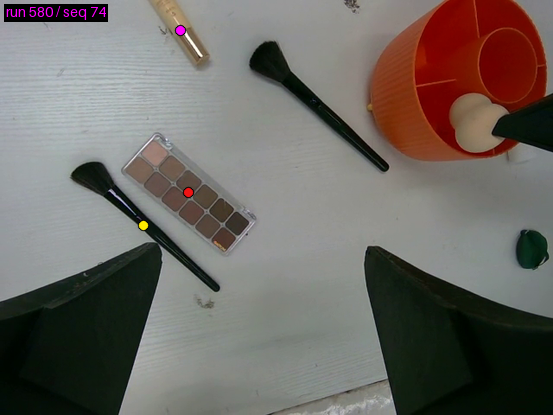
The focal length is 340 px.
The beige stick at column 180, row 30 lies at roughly 0.308 m from the camera.
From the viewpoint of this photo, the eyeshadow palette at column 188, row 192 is 0.330 m away.
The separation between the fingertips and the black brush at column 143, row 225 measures 0.205 m.
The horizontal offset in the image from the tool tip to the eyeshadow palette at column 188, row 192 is 0.078 m left.
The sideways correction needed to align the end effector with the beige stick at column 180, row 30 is 0.082 m left.
